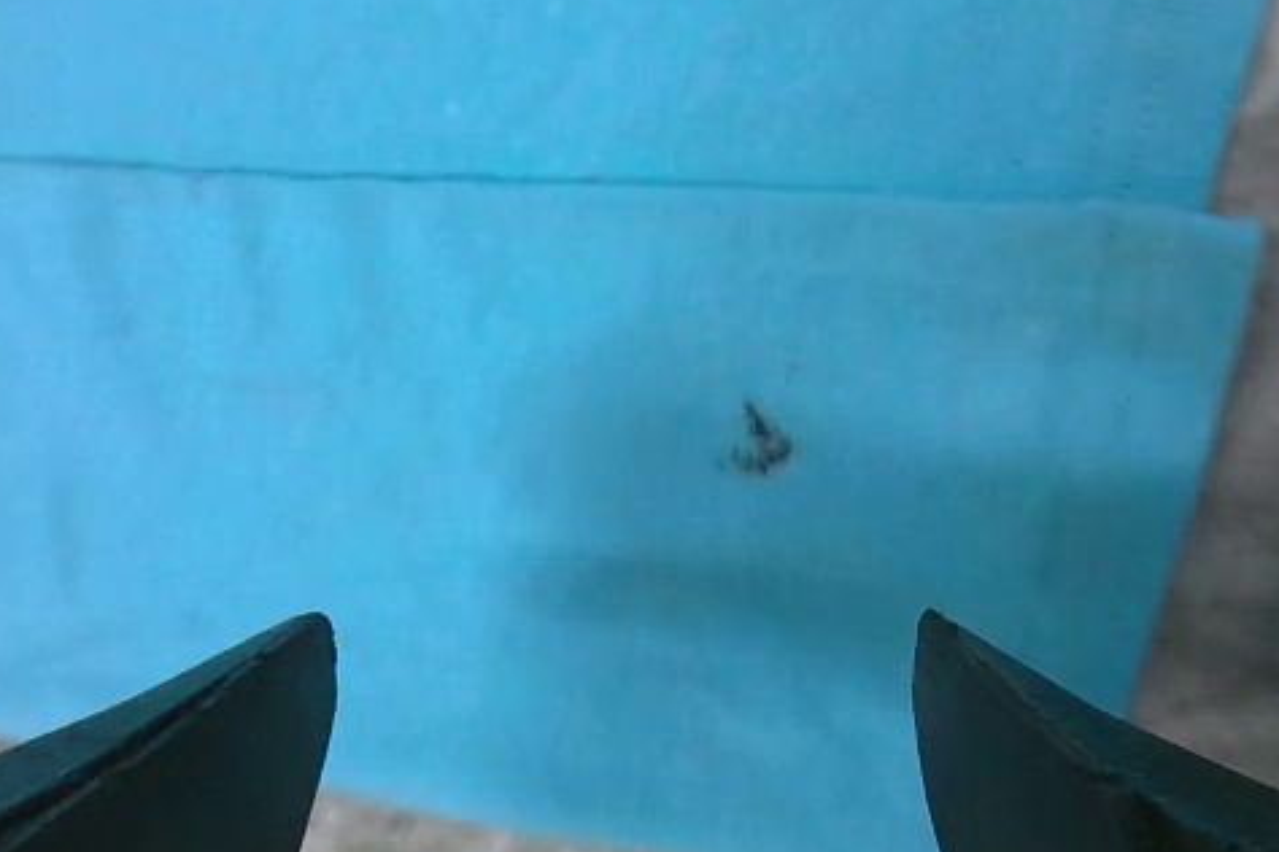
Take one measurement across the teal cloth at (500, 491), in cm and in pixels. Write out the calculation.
Real span ≈ 12.2 cm
Endpoints: (485, 821), (514, 188)
Span in pixels = √((514 - 485)² + (821 - 188)²) = 634 px
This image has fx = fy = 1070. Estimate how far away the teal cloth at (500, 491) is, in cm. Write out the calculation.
Distance = focal length · real span / span in pixels = 1070 · 12.2 / 634 = 20.6 cm
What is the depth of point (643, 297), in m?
0.176
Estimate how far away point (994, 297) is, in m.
0.164
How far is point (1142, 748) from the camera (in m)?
0.095
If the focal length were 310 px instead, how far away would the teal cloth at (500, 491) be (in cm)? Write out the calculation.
Distance = focal length · real span / span in pixels = 310 · 12.2 / 634 = 6.0 cm
